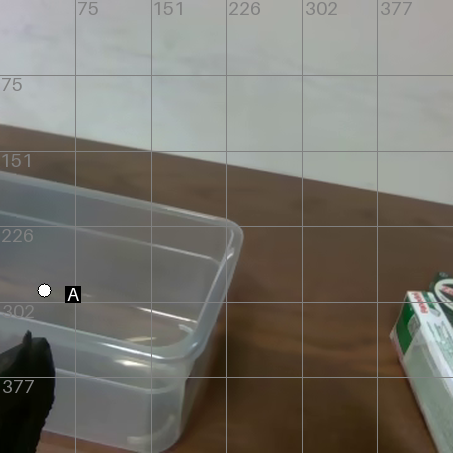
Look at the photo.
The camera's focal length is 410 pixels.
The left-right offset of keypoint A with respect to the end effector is 17.6 cm to the left.
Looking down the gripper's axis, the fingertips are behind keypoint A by 21.3 cm.
